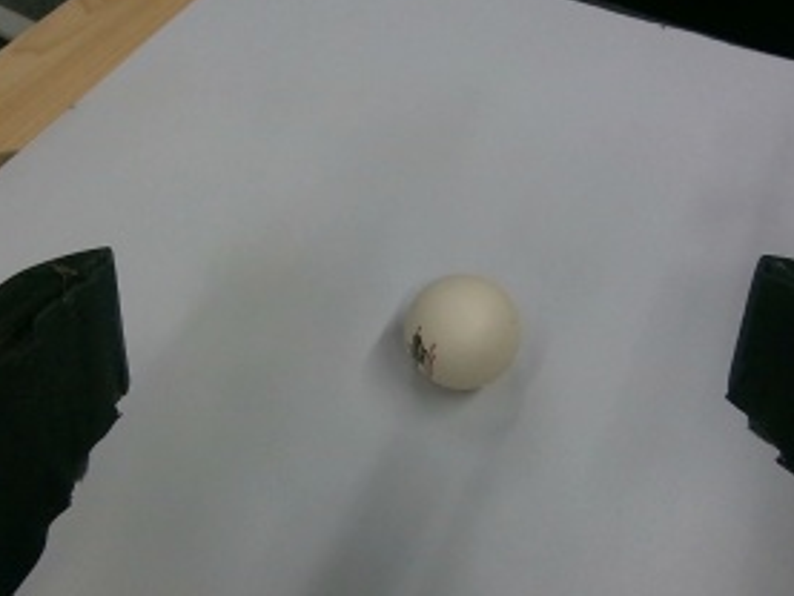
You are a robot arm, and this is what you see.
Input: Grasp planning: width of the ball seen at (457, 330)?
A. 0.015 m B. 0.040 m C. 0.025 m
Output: B. 0.040 m
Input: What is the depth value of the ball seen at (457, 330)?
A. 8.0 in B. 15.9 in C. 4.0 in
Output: A. 8.0 in
